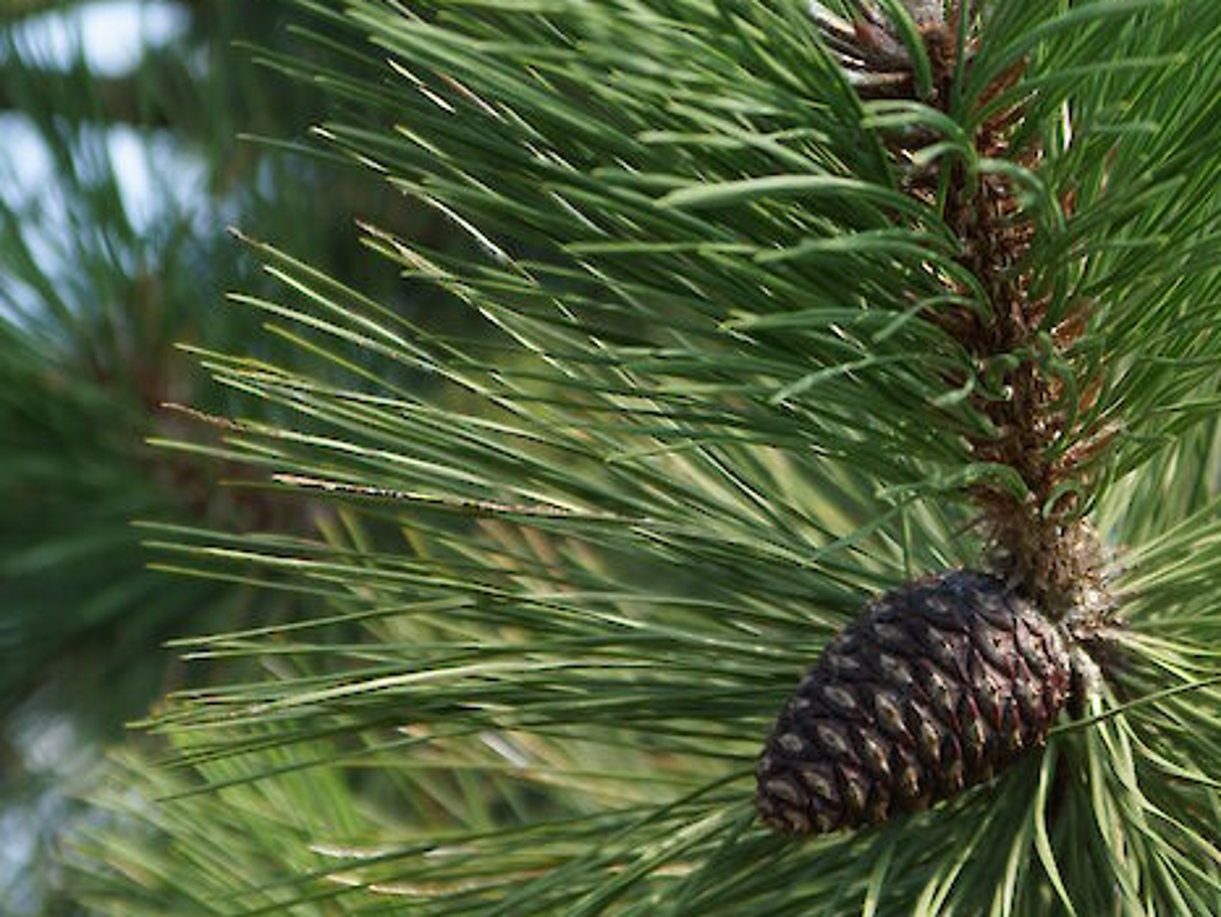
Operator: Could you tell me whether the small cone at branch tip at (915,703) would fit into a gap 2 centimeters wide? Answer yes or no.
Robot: no
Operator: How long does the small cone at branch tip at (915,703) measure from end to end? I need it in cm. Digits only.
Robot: 6.0
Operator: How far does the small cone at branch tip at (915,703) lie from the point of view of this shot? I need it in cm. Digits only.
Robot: 71.9
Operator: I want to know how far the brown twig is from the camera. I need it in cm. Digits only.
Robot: 71.3
